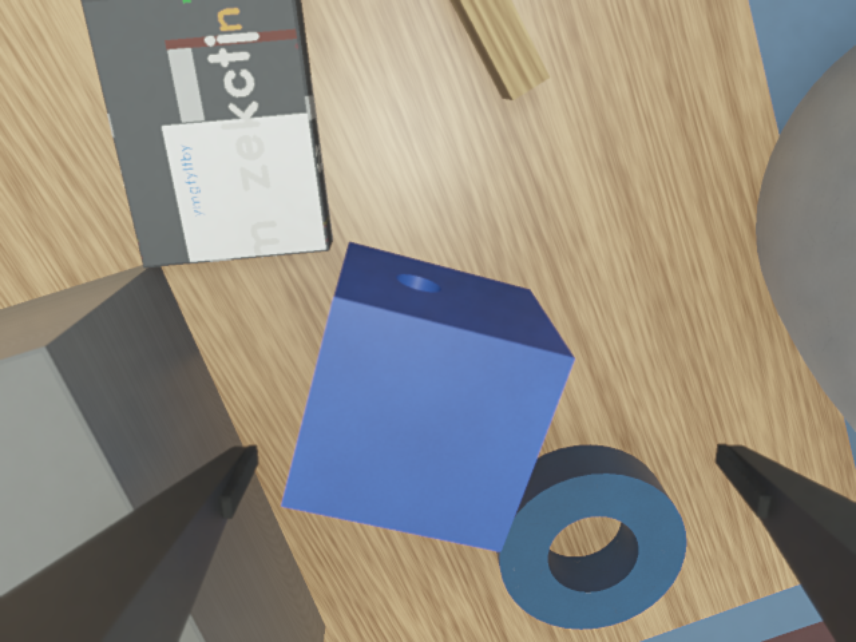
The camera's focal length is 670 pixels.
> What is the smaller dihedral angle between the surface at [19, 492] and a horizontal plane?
0°
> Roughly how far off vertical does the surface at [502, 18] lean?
90°
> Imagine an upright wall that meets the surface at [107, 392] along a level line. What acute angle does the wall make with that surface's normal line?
90°
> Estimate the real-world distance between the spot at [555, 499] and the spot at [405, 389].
0.09m
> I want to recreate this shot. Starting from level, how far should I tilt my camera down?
70°
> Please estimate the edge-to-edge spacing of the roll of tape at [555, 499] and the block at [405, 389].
0.02m
